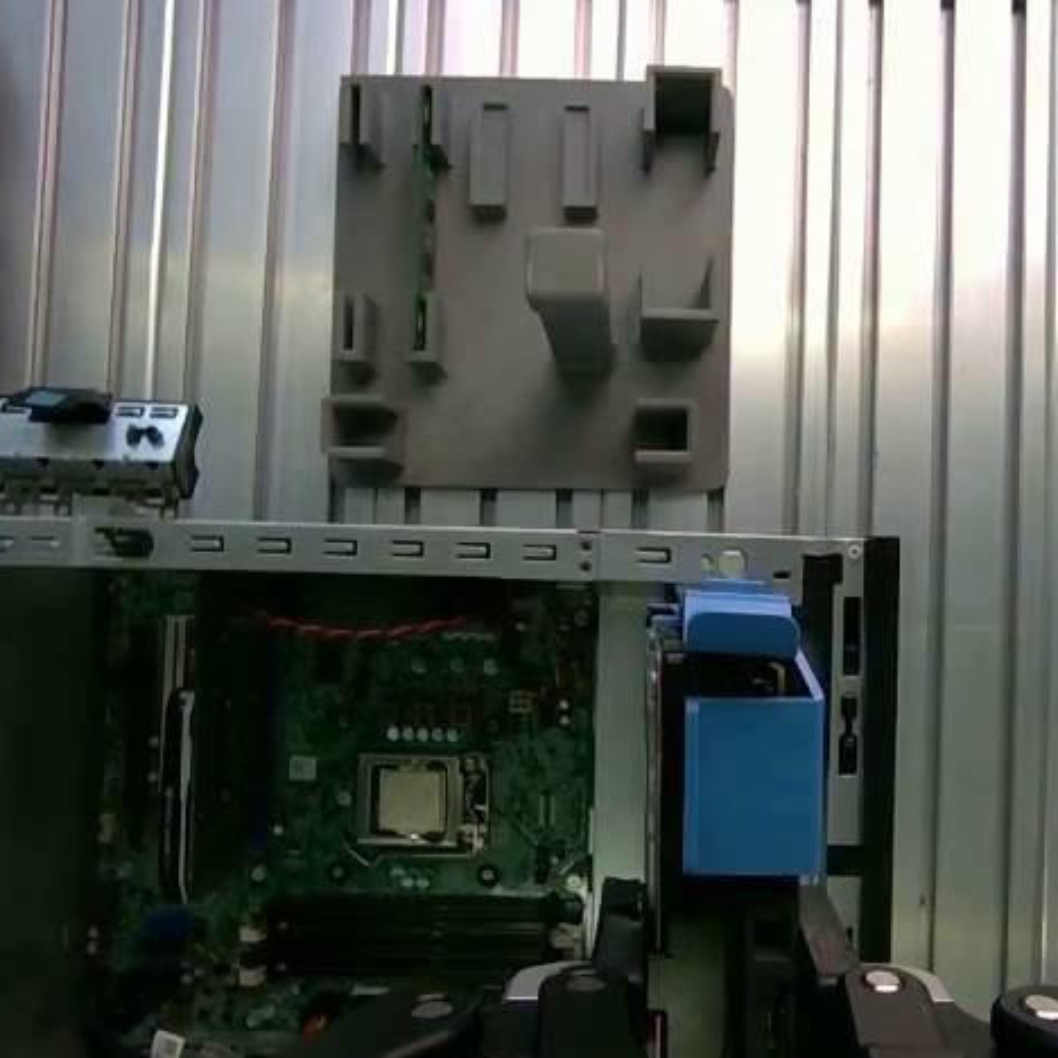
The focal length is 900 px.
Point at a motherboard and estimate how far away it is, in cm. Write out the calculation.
Location: (351, 758)
Endpoints: (100, 819), (588, 828)
Size in pixels = sqrt((588 - 100)**2 + (828 - 819)**2) = 488 px
Actual size ~ 24.1 cm
Distance from the camera = focal length * actual size / size in pixels = 900 * 24.1 / 488 = 44.4 cm
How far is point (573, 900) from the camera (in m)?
0.446
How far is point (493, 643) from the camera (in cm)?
44.9
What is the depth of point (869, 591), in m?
0.304
